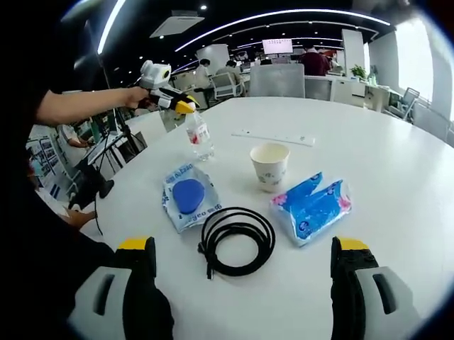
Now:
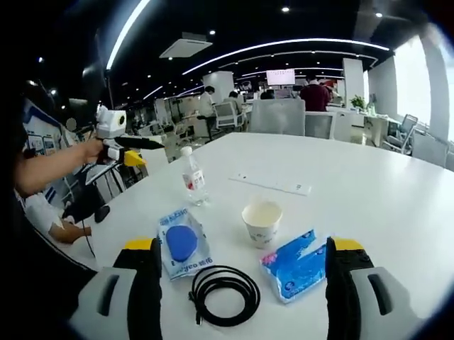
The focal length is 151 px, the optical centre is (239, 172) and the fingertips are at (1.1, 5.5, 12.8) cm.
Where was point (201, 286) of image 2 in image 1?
[211, 234]
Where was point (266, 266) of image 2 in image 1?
[278, 205]
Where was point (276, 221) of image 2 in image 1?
[284, 158]
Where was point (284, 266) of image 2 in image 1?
[295, 205]
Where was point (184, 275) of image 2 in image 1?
[193, 224]
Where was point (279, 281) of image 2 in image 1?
[293, 218]
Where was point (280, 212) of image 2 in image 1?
[288, 151]
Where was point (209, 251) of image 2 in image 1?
[218, 199]
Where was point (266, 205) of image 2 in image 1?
[273, 144]
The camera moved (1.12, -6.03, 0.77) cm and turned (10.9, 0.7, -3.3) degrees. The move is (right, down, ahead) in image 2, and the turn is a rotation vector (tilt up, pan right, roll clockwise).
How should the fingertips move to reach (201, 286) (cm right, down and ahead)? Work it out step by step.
Same point in image 1: (211, 234)
Lens distortion: too large to triangulate
Depth ≈ 21.6 cm
Right of the camera ≈ -7.3 cm
Down from the camera ≈ 21.4 cm
Offset = (right, down, depth) - fingertips = (-7.3, 21.4, 21.6) - (1.1, 5.5, 12.8) = (-8.4, 15.9, 8.8) cm
Is that point where the fingertips would close? no
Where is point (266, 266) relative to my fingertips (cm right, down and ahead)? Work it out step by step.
Same point in image 1: (278, 205)
Lens distortion: too large to triangulate
Depth ≈ 22.4 cm
Right of the camera ≈ 4.7 cm
Down from the camera ≈ 16.5 cm
Offset = (right, down, depth) - fingertips = (4.7, 16.5, 22.4) - (1.1, 5.5, 12.8) = (3.6, 11.0, 9.6) cm
Is that point where the fingertips would close? no
